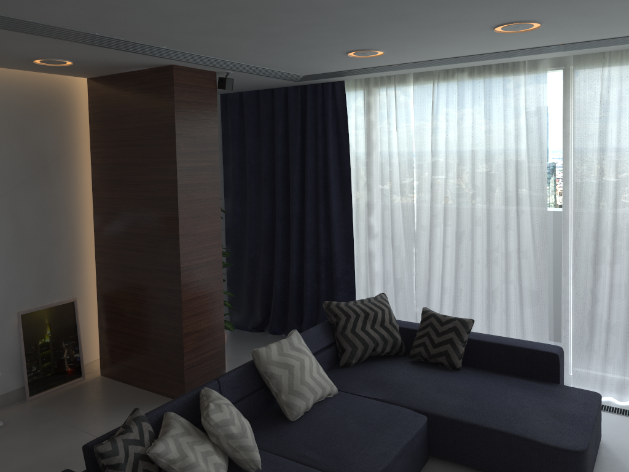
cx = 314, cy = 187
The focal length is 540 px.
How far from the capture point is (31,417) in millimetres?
3956

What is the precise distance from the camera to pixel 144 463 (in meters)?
2.35

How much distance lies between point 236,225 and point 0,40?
10.5 feet

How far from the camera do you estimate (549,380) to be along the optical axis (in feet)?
12.1

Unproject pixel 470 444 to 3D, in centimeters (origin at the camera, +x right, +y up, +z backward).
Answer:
(90, -148, -314)

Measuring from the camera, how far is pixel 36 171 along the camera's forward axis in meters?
4.33

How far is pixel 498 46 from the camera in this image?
3.58 meters

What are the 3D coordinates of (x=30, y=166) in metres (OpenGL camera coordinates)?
(-2.25, 0.17, -4.29)

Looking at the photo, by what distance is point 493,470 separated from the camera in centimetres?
307

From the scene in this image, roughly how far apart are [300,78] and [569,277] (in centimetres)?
276

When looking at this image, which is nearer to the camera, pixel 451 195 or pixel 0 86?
pixel 0 86

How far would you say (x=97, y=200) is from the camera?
15.0 feet

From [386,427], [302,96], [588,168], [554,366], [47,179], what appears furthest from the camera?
[302,96]

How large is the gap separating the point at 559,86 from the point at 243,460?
3.47m

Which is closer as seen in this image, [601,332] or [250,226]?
[601,332]

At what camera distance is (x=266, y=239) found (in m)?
5.67

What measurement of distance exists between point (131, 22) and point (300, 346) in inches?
84.6

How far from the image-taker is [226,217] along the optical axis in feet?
19.6

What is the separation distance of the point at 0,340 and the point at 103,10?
114 inches

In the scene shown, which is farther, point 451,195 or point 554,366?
point 451,195

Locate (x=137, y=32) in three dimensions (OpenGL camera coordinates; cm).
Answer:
(-97, 85, -298)

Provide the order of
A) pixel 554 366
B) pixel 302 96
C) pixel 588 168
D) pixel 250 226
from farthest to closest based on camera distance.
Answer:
pixel 250 226
pixel 302 96
pixel 588 168
pixel 554 366

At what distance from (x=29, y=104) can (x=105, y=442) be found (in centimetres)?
299
